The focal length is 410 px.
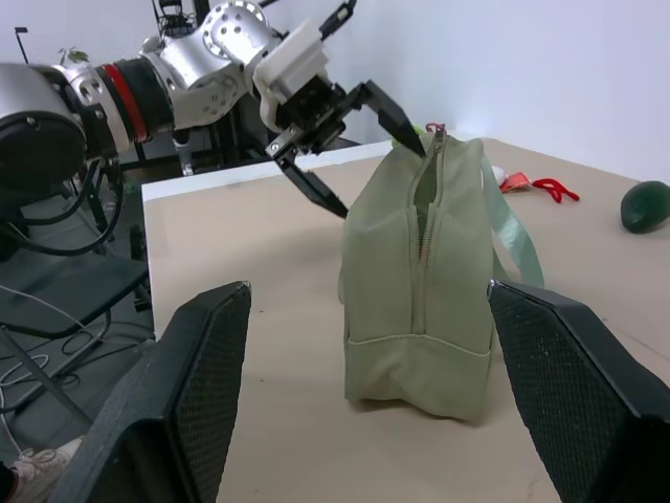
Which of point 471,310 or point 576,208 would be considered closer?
point 471,310

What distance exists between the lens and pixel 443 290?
24.3 centimetres

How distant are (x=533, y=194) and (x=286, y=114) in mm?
504

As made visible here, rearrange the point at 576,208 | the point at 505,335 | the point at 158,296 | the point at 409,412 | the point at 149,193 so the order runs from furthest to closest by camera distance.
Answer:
the point at 149,193 → the point at 576,208 → the point at 158,296 → the point at 409,412 → the point at 505,335

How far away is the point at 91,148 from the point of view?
0.29 meters

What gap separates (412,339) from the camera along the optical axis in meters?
0.26

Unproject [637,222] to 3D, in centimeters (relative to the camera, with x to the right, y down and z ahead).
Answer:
(38.6, -3.7, 52.1)

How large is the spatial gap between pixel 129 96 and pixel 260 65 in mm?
111

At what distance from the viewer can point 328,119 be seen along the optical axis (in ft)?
1.04

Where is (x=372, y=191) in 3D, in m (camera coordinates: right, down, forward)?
(0.025, -0.039, 0.263)

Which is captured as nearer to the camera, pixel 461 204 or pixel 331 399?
pixel 461 204

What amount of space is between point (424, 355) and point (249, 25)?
272 mm

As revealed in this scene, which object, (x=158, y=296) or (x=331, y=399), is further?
(x=158, y=296)

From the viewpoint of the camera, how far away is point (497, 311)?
100 mm

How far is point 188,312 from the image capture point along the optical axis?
0.257 feet

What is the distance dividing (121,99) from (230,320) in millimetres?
272

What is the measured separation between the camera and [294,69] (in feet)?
0.82

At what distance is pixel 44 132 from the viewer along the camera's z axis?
0.25 metres

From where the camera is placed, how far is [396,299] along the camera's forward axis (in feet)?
0.82

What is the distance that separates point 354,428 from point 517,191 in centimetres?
52.3

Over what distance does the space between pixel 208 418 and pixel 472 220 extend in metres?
0.20

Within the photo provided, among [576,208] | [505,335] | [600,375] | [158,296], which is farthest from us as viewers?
[576,208]

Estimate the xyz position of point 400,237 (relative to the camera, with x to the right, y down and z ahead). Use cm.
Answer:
(3.9, -0.8, 24.0)
